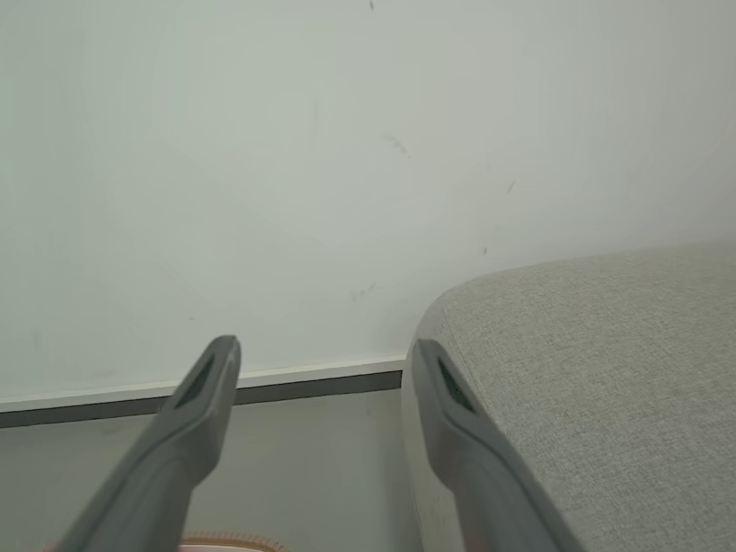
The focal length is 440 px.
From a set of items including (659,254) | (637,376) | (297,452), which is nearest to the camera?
(637,376)

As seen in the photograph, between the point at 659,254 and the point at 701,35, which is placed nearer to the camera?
the point at 659,254

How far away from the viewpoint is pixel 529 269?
450 mm

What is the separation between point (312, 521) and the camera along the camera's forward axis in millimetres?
577

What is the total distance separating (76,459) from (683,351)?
86.9 centimetres

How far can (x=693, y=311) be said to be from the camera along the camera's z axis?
32.9 cm

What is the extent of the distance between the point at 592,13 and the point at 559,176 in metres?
0.200

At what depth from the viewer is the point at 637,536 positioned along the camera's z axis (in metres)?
0.203

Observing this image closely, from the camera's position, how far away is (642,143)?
656 millimetres

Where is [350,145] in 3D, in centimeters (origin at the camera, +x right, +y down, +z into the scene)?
(-2.6, -17.8, 61.9)

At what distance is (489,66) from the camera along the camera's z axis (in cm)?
59.5

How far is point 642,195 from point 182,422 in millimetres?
771

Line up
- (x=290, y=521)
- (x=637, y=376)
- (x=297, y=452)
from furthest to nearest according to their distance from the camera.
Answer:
(x=297, y=452) → (x=290, y=521) → (x=637, y=376)

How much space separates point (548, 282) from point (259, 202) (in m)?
0.412

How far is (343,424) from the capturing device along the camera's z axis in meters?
0.744

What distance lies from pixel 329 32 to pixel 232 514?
0.662 m

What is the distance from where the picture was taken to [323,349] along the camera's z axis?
76.4cm

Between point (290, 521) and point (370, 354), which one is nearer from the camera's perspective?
point (290, 521)

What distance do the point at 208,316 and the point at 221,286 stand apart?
64 millimetres

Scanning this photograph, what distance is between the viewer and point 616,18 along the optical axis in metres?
0.583

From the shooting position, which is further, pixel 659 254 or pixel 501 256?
pixel 501 256

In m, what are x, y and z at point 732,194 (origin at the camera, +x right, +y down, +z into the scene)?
(0.552, -0.123, 0.701)

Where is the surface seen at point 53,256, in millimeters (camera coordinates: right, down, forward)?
(-490, -33, 640)
